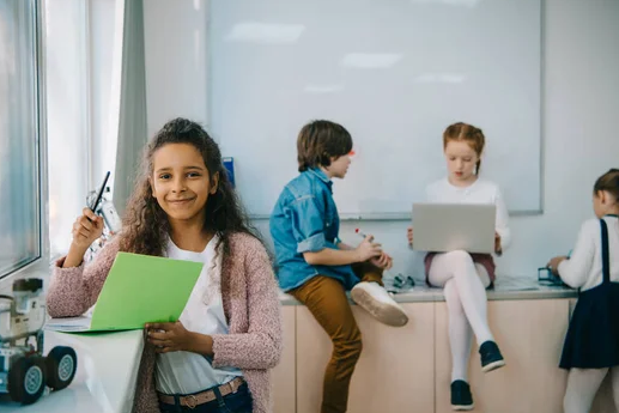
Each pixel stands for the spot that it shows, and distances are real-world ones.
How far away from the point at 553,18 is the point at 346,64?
3.67 ft

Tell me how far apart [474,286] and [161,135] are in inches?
65.8

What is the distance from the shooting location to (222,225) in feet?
4.58

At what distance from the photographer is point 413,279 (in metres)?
3.02

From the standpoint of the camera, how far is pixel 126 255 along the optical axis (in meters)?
1.04

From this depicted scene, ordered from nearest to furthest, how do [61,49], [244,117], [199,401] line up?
[199,401] < [61,49] < [244,117]

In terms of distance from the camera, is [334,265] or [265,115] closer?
[334,265]

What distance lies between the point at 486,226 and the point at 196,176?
1.63 meters

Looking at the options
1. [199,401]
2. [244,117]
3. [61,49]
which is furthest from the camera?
[244,117]

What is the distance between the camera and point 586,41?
128 inches

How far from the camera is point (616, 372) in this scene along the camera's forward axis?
2599mm

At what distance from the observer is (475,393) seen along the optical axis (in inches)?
106

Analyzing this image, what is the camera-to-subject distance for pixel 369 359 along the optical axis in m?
2.63

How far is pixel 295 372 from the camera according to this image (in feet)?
8.48

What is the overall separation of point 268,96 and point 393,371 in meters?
1.37

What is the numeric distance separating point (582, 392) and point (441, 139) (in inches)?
50.7

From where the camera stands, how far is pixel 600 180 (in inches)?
100

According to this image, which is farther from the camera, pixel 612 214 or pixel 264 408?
pixel 612 214

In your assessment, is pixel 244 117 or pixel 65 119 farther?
pixel 244 117

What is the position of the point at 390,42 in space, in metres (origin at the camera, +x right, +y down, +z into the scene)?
(0.40, -0.80, 3.07)

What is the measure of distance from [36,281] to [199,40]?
228cm

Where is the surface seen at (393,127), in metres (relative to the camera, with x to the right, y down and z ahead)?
(0.41, -0.39, 3.07)

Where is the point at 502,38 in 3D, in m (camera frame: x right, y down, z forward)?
(0.96, -0.84, 3.16)
